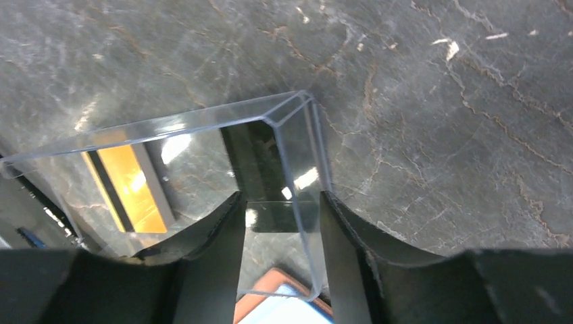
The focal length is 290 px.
How far does the camera sit from the spot at pixel <384, 206>? A rough figure will do. Use a full sentence.
=> Looking through the camera, the spot at pixel <384, 206> is about 18 cm away.
How far does the camera sit from the spot at pixel <336, 142>? A rough figure will do. Use a full sentence.
=> Looking through the camera, the spot at pixel <336, 142> is about 17 cm away.
How far does the camera sit from the spot at pixel <414, 142>? A rough figure will do. Use a full sentence.
=> Looking through the camera, the spot at pixel <414, 142> is about 16 cm away.
How far does the camera sit from the spot at pixel <474, 214>? A rough figure will do. Use a full sentence.
=> Looking through the camera, the spot at pixel <474, 214> is about 16 cm away.
How far does the camera sit from the spot at pixel <226, 243>? A rough figure will do. Use a full sentence.
=> Looking through the camera, the spot at pixel <226, 243> is about 10 cm away.
How far does the camera sit from the spot at pixel <96, 203>? A rough figure will do. Use a full sentence.
=> Looking through the camera, the spot at pixel <96, 203> is about 27 cm away.
Is the spot at pixel <21, 148> more than 45 cm from where the picture was taken? (yes/no)
=> no
I want to know how far the spot at pixel <336, 142> is from the spot at pixel <96, 203>. A rough figure will do. Use a full sentence.
=> From the spot at pixel <336, 142> to the spot at pixel <96, 203> it is 24 cm.
